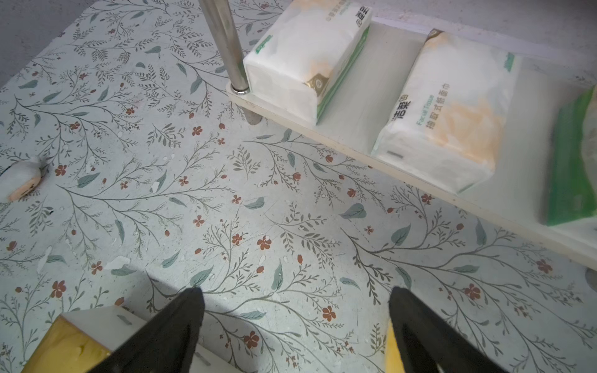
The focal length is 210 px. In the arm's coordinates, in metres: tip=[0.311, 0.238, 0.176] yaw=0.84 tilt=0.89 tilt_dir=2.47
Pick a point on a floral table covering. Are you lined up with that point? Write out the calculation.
Floral table covering: at (177, 197)
Going straight down, the gripper lands at: (306, 291)
Gap right in the image ≈ -0.179 m
Gap up in the image ≈ 0.110 m
Image right, in the arm's axes = (cos(yaw), sin(yaw)) = (cos(0.84), sin(0.84)) = (0.667, 0.745)
Image up, in the arm's axes = (-sin(yaw), cos(yaw)) = (-0.745, 0.667)
Move = gap right × image right + gap up × image up = -0.179 × (0.667, 0.745) + 0.110 × (-0.745, 0.667) = (-0.201, -0.060) m
Goal = tip + move = (0.311, 0.238) + (-0.201, -0.060) = (0.110, 0.178) m
Distance to move = √((-0.201)² + (-0.060)²) = 0.210 m
Lined up (within 0.02 m)? 0.210 ≥ 0.02, so no
